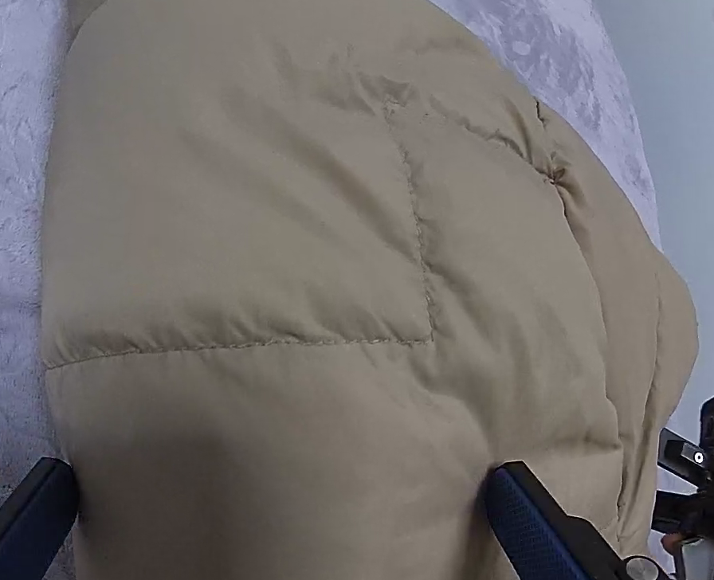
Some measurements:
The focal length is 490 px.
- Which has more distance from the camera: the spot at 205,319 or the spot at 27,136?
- the spot at 27,136
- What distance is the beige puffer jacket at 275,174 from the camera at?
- roughly 0.108 m
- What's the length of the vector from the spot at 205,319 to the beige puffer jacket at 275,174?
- roughly 0.036 m
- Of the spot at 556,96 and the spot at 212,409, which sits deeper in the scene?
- the spot at 556,96
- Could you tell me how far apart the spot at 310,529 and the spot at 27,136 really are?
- roughly 0.162 m
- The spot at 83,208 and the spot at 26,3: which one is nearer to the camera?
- the spot at 83,208
